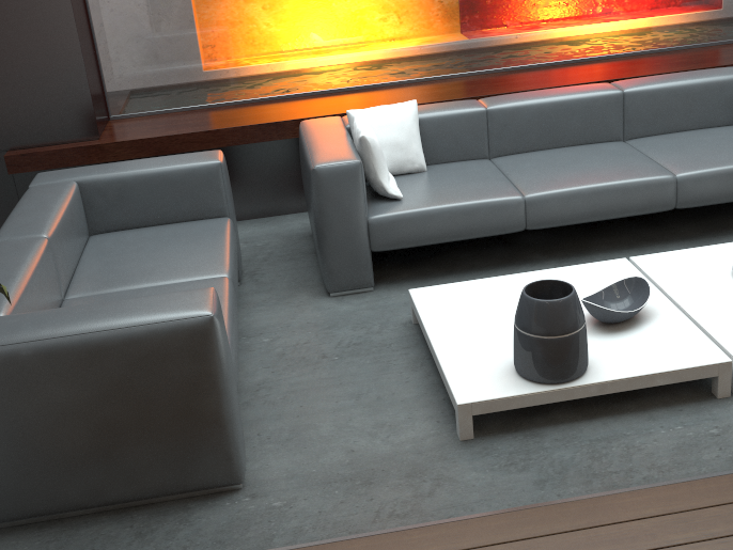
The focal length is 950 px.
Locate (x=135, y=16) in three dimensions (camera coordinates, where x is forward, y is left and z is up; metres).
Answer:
(5.61, 1.37, 1.53)

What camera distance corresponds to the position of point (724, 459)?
3074 mm

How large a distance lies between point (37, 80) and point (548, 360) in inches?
134

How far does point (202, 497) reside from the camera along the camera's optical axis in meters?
3.18

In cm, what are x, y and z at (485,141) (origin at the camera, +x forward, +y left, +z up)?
(505, -64, 72)

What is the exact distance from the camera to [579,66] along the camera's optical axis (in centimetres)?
594

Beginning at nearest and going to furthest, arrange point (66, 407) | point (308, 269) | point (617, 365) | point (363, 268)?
point (66, 407) < point (617, 365) < point (363, 268) < point (308, 269)

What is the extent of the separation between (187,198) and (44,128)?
130cm

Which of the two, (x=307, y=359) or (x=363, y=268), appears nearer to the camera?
(x=307, y=359)

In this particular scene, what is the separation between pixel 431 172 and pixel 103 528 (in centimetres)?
255

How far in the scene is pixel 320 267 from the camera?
4568mm

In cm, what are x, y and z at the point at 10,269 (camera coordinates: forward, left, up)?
(343, 128, 2)

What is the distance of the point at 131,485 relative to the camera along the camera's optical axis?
311 centimetres

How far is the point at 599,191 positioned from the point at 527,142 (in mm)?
701

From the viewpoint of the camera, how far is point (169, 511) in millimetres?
3134

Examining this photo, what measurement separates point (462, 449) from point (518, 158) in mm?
2148

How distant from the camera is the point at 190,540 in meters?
2.98

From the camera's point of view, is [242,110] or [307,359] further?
[242,110]

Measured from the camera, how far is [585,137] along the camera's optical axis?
5.10 metres

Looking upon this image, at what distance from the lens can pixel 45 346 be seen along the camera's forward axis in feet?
9.51

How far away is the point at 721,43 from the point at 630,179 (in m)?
2.20

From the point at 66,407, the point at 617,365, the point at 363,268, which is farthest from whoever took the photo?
the point at 363,268

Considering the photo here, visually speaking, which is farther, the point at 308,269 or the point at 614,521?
the point at 308,269
